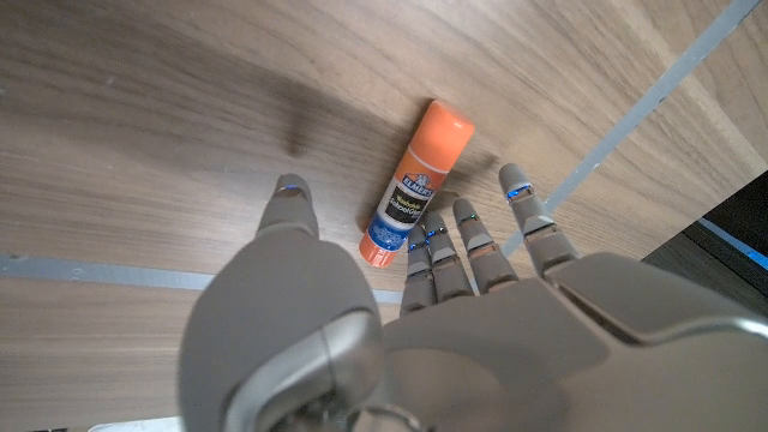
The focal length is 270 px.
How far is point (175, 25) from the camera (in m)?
0.105
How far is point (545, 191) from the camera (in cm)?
21.7
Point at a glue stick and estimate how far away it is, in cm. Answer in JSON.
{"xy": [447, 127], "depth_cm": 13.6}
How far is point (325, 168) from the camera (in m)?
0.160
